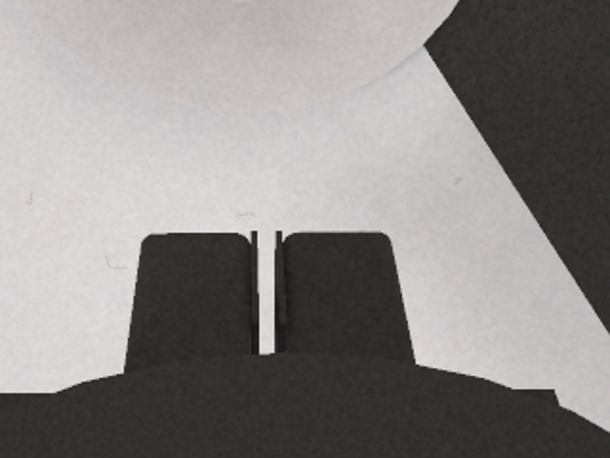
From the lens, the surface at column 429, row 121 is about 37.5cm away.
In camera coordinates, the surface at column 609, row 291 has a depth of 38.6cm.
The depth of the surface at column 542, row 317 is 38.1cm.
